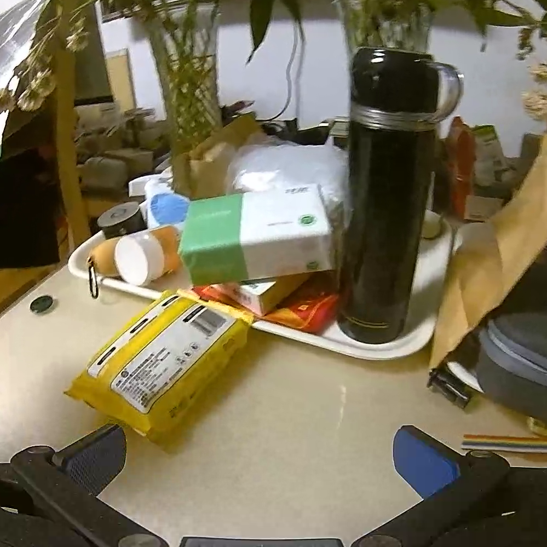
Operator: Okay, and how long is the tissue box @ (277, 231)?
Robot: 130 mm
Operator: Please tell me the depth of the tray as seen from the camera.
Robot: 453 mm
